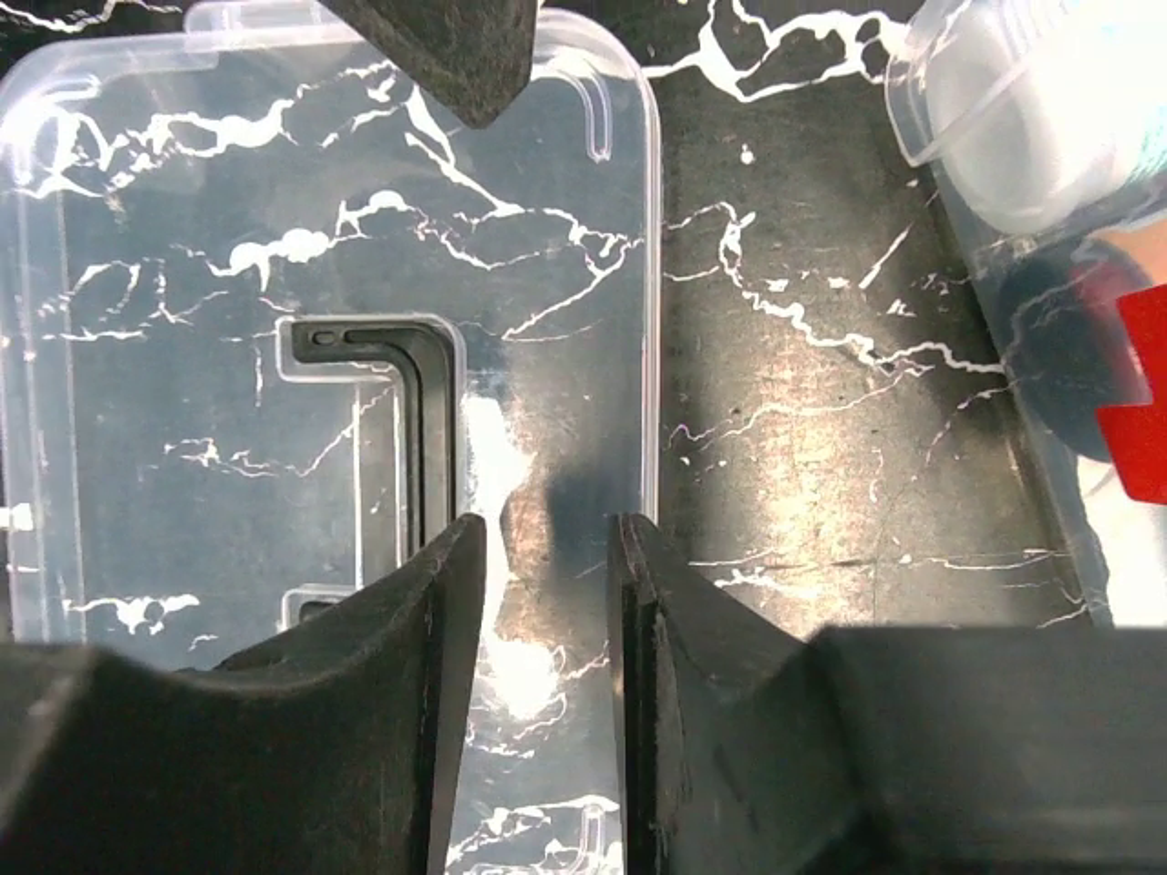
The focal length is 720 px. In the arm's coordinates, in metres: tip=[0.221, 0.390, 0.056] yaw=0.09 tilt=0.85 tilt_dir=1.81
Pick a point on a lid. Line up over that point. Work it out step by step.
Lid: at (318, 319)
Where the gripper would land: (572, 503)
Error right in the picture ≈ -0.070 m
Error up in the picture ≈ 0.048 m
Picture right, in the arm's axes = (cos(yaw), sin(yaw)) = (cos(0.09), sin(0.09)) = (0.996, 0.090)
Picture up, in the arm's axes = (-sin(yaw), cos(yaw)) = (-0.090, 0.996)
Move = error right * picture right + error up * picture up = -0.070 * (0.996, 0.090) + 0.048 * (-0.090, 0.996) = (-0.074, 0.042) m
New position = tip + move = (0.221, 0.390) + (-0.074, 0.042) = (0.147, 0.432) m
Distance to move = sqrt((-0.074)^2 + 0.042^2) = 0.085 m
Already lined up (within 0.02 m)? 0.085 >= 0.02, so no
